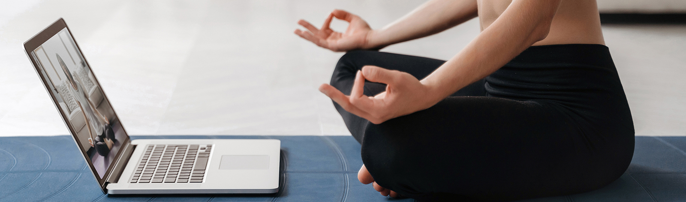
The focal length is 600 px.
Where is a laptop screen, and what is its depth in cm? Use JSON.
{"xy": [79, 100], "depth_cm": 81.7}
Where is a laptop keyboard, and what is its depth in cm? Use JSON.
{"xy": [173, 164], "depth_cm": 87.4}
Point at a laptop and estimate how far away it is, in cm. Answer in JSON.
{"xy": [141, 155], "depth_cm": 90.8}
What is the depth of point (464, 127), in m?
0.682
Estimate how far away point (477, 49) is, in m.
0.650
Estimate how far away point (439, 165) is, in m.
0.693
